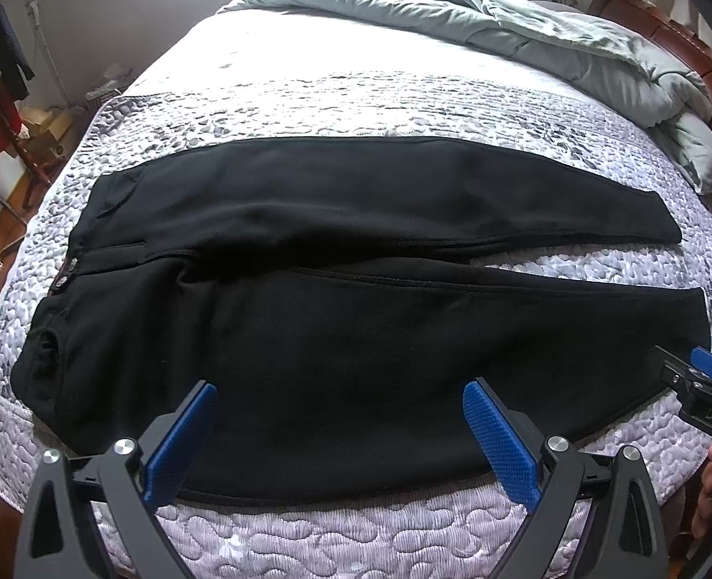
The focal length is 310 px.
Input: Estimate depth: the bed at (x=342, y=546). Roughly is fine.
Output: 15cm.
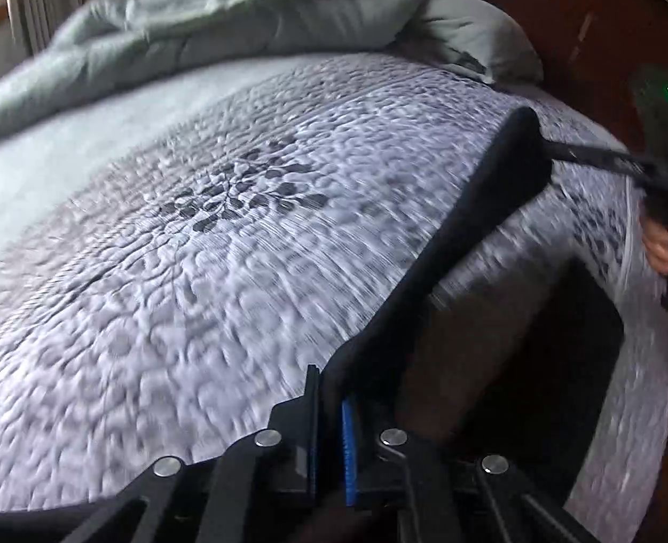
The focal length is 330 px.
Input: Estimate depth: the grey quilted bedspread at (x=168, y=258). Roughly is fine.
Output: 28cm.
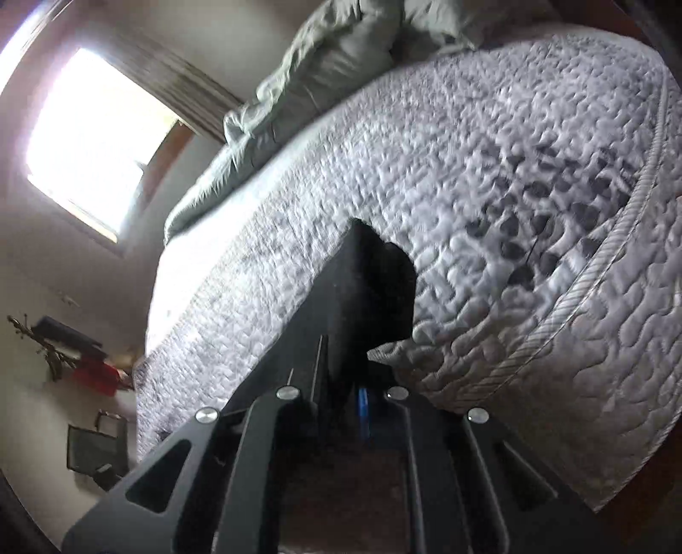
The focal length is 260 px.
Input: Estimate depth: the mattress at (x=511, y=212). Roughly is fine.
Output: 19cm.
